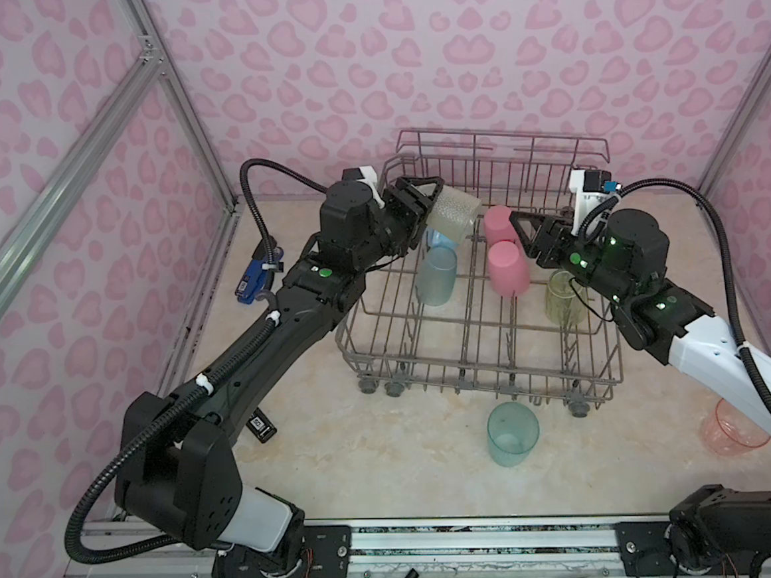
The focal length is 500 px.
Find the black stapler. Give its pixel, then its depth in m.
(261, 425), 0.843 m
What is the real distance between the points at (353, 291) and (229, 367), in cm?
17.1
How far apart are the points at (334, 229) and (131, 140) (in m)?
0.563
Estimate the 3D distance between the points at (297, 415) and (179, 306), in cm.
38.9
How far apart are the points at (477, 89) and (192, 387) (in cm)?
80.6
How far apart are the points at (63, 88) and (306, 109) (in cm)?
43.3
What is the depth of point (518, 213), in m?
0.726
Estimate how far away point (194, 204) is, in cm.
113.0
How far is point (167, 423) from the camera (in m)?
0.411
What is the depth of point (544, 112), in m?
1.094
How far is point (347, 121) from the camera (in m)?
1.099
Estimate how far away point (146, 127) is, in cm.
93.9
